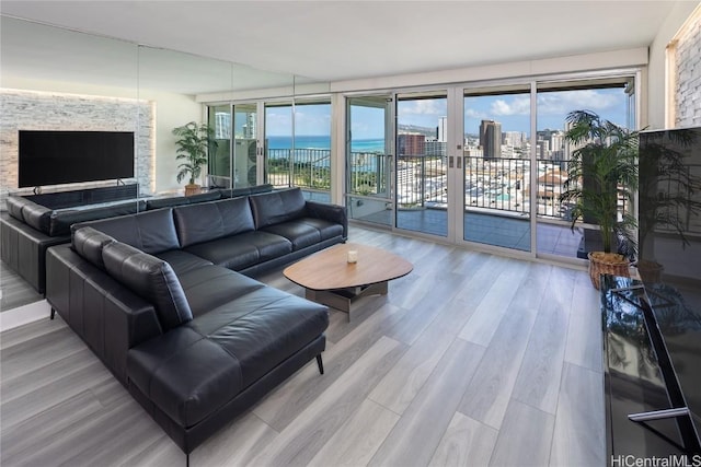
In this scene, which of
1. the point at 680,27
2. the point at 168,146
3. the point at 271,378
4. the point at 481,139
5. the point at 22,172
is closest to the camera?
the point at 271,378

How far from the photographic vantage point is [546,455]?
5.30 ft

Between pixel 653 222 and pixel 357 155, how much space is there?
4.73 m

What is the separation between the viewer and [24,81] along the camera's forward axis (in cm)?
287

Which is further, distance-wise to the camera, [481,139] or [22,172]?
[481,139]

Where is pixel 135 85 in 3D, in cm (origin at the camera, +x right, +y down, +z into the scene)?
(-210, -144, 357)

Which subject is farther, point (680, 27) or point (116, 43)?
point (116, 43)

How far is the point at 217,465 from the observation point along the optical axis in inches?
61.7

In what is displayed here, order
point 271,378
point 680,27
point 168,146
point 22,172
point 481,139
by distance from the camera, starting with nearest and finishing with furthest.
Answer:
point 271,378
point 680,27
point 22,172
point 168,146
point 481,139

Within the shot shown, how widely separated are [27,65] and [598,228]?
227 inches

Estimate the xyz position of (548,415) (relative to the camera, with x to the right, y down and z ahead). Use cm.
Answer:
(100, 92, 186)

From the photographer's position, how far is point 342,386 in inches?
82.0

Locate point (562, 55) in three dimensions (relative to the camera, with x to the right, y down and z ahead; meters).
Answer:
(2.25, -1.89, 3.88)

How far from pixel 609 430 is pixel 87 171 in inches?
162

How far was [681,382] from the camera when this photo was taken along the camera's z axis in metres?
1.41

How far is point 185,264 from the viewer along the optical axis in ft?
9.78

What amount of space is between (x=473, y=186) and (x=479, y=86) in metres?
1.38

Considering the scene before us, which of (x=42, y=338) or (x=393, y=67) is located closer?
(x=42, y=338)

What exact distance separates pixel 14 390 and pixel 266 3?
283 centimetres

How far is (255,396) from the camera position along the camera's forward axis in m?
1.77

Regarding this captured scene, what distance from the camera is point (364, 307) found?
3094mm

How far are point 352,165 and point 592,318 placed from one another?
429 centimetres

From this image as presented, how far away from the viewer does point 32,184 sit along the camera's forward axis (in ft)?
9.86
